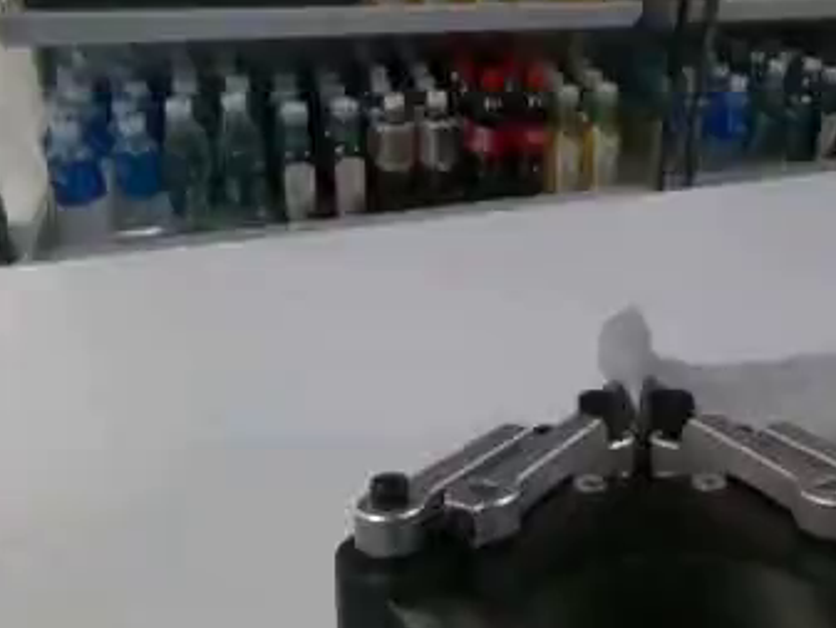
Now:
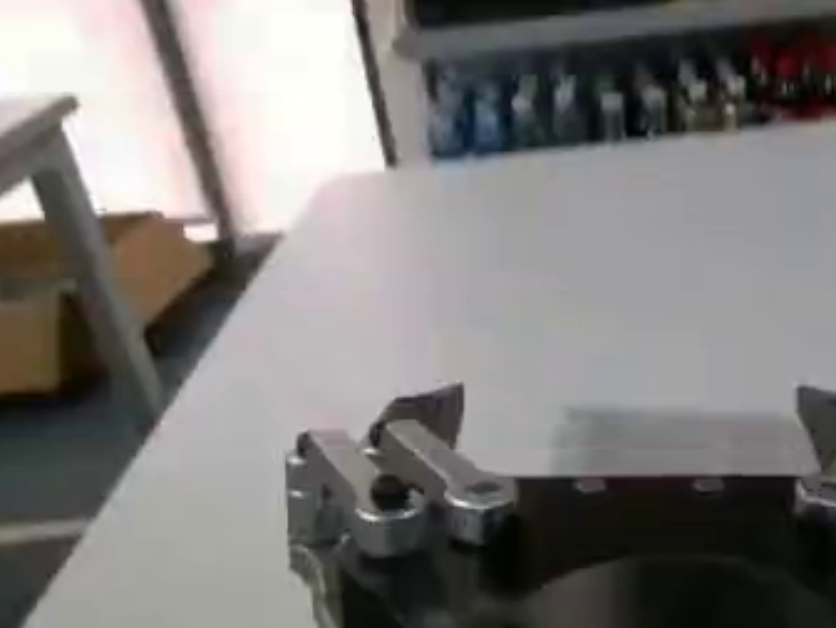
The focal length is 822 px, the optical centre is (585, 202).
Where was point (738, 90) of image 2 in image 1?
[438, 105]
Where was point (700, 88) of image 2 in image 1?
[396, 100]
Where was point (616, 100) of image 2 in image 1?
[298, 109]
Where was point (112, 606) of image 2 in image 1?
out of view
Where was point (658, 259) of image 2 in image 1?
[435, 430]
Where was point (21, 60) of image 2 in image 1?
out of view
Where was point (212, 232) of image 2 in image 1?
out of view
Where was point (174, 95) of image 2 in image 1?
out of view
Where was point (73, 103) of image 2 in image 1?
out of view
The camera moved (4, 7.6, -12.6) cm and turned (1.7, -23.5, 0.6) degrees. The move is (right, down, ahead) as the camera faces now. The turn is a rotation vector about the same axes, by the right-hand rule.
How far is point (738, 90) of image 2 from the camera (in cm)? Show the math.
In image 1: (438, 105)
Lens distortion: small
Without the rotation = (438, 105) rotated by (-1.7, 23.5, -0.6) degrees = (779, 129)
Parallax in x = 779 - 738 = 41 px
Pixels from centre = 779 - 585 = 194 px
Depth = (focal length * move right - pixels from centre * move ahead) / parallax = (822 * 4 - 194 * (-12.6)) / 41 = (3288 - (-2444.4)) / 41 = 5732.4 / 41 = 139.8 cm
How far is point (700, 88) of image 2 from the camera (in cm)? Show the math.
In image 1: (396, 100)
Lens distortion: small
Without the rotation = (396, 100) rotated by (-1.7, 23.5, -0.6) degrees = (737, 126)
Parallax in y = 126 - 88 = 38 px
Pixels from centre = 126 - 202 = -76 px
Depth = (focal length * move down - pixels from centre * move ahead) / parallax = (822 * 7.6 - (-76) * (-12.6)) / 38 = (6247.2 - 957.6) / 38 = 5289.6 / 38 = 139.2 cm
